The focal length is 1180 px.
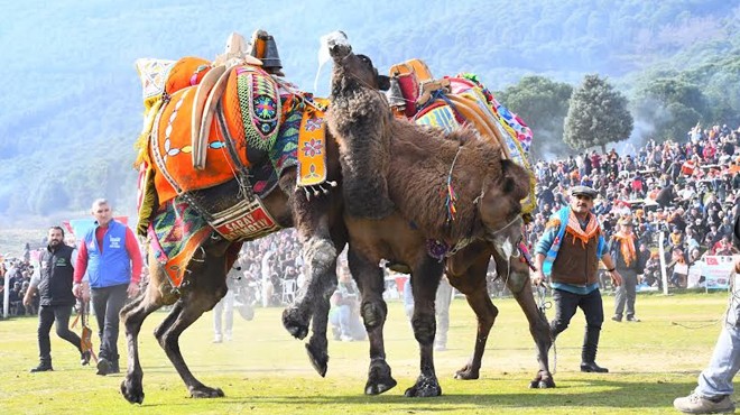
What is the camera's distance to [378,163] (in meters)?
10.6

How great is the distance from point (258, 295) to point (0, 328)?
421 inches

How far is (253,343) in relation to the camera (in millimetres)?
22484

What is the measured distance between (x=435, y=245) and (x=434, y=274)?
1.02 ft

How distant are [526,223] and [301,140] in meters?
2.56

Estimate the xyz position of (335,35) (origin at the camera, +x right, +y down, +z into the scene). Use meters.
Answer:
(-0.32, -1.59, 10.94)

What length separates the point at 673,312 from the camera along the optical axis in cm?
2703

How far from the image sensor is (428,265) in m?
11.2

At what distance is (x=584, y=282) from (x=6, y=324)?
1067 inches

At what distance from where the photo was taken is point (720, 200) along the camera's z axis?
4056 centimetres

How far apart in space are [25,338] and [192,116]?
60.1ft

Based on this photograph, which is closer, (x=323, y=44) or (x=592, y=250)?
(x=323, y=44)

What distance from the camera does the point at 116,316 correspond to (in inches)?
632

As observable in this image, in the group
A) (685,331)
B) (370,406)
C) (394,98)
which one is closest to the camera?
(370,406)

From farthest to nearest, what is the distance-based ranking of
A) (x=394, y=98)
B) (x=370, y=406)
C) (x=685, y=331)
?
(x=685, y=331), (x=394, y=98), (x=370, y=406)

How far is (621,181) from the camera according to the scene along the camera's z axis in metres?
48.8

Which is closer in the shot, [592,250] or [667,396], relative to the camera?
[667,396]

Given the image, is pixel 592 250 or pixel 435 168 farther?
pixel 592 250

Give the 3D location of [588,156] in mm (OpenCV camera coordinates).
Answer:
(9994, -2338, 54281)

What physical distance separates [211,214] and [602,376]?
4740 millimetres

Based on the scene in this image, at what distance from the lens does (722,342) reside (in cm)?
898

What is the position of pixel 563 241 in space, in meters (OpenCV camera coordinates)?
(2.34, 0.41, 14.33)

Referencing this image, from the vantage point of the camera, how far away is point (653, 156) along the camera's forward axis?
50344mm
